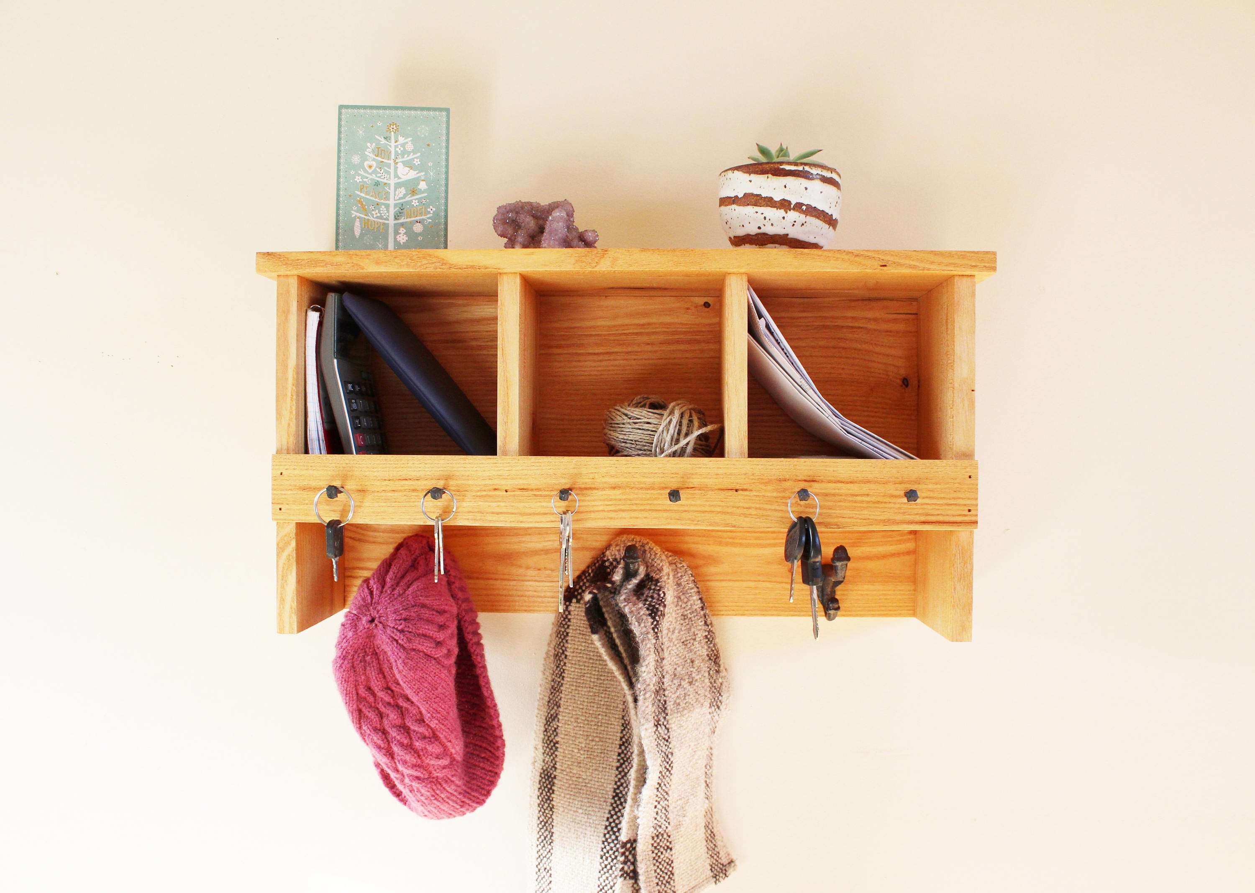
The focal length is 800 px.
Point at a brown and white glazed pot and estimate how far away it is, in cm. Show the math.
Location: (779, 204)
Endpoints: (719, 204), (840, 205)
Apparent size = √((840 - 719)² + (205 - 204)²) = 121 px
Actual size ≈ 8.8 cm
Depth = focal length · actual size / apparent size = 800 · 8.8 / 121 = 58.2 cm
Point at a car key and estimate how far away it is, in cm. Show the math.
Location: (812, 568)
Endpoints: (808, 518), (817, 637)
Apparent size = √((817 - 808)² + (637 - 518)²) = 119 px
Actual size ≈ 8.1 cm
Depth = focal length · actual size / apparent size = 800 · 8.1 / 119 = 54.5 cm
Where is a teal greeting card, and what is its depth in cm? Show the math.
Location: (393, 177)
Endpoints: (388, 247), (397, 106)
Apparent size = √((397 - 388)² + (247 - 106)²) = 141 px
Actual size ≈ 11.0 cm
Depth = focal length · actual size / apparent size = 800 · 11.0 / 141 = 62.4 cm
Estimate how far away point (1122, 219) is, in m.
0.689
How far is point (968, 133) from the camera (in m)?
0.690
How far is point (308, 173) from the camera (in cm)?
71.4
